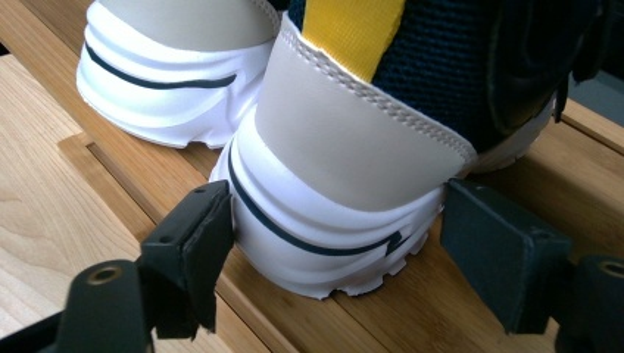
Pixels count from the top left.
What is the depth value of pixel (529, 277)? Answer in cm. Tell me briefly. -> Close to 6.5 centimeters.
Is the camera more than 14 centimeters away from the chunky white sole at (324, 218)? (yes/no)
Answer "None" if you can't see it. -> no
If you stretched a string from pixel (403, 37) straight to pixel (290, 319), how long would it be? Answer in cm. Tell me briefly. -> About 9.1 centimeters.
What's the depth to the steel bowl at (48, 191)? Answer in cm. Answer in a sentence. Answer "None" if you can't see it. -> None
